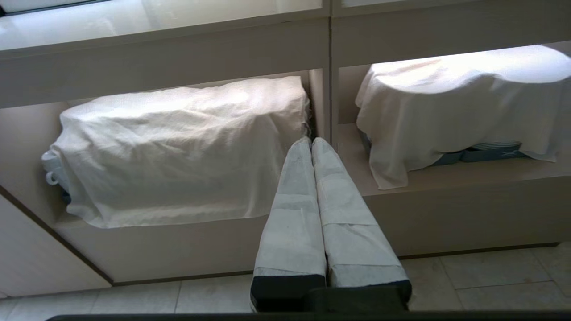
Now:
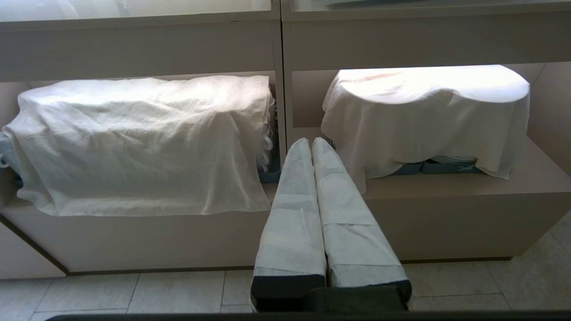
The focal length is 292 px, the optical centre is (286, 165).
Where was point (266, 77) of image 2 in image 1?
[297, 77]
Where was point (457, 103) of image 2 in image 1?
[500, 87]
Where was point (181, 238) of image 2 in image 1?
[223, 243]
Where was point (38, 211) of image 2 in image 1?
[87, 225]
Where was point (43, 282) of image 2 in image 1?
[90, 294]
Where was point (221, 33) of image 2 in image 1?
[270, 35]
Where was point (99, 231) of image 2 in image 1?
[144, 241]
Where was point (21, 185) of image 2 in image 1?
[69, 201]
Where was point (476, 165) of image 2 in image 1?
[520, 149]
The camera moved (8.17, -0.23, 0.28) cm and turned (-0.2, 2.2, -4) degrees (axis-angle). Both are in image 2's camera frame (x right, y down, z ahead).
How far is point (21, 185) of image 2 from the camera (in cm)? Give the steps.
In image 1: (69, 201)
Lens distortion: small
Without the rotation = (69, 201) rotated by (0.2, -2.2, 4) degrees = (49, 185)
Disparity in x = 49 − 21 = 28 px
Pixels from centre = 49 − 286 = -237 px
Depth = (focal length × move right − pixels from centre × move ahead) ÷ disparity = (292 × 8.17 − (-237) × 0.28) ÷ 28 = (2385.64 − (-66.36)) ÷ 28 = 2452 ÷ 28 = 87.6 cm
